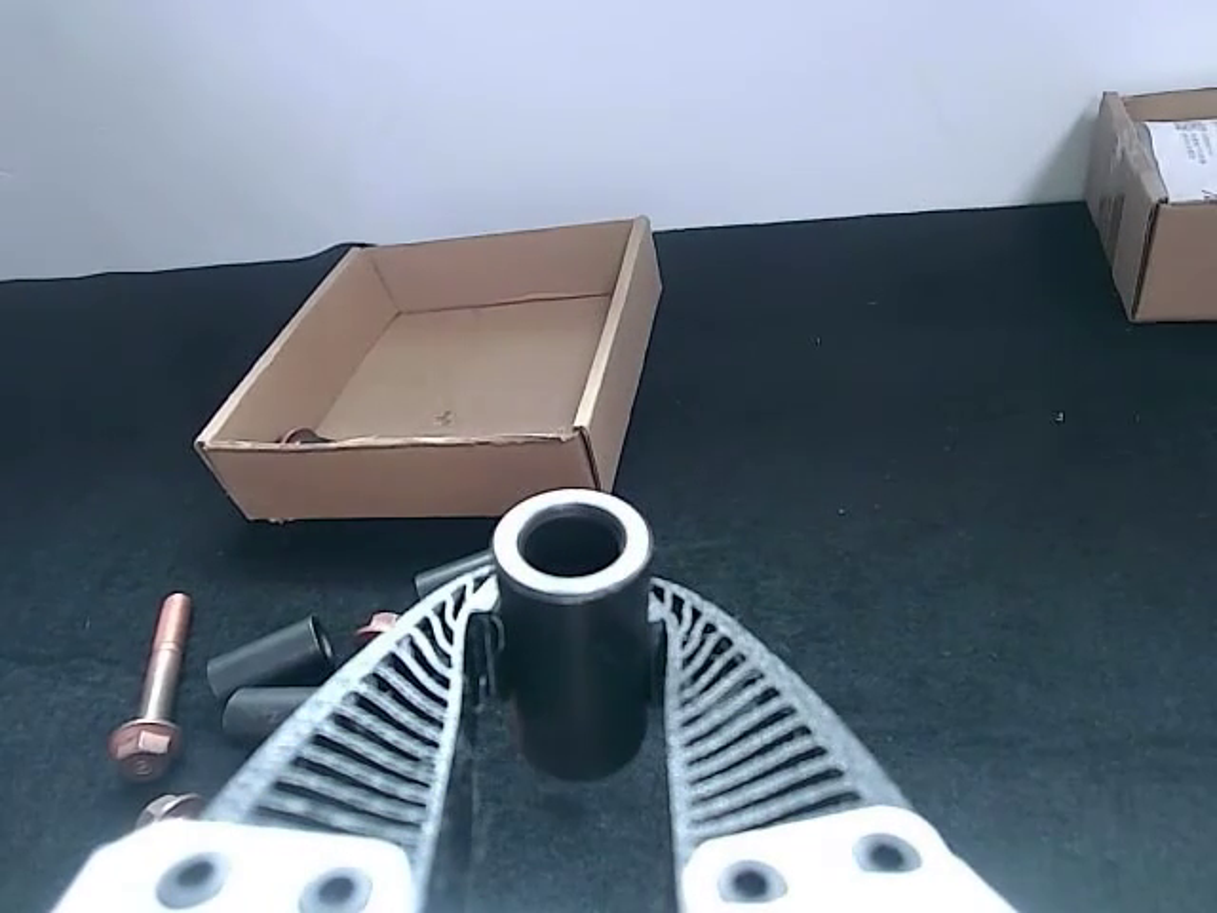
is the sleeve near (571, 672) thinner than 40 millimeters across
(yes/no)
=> Yes
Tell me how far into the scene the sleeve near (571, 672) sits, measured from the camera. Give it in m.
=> 0.109 meters.
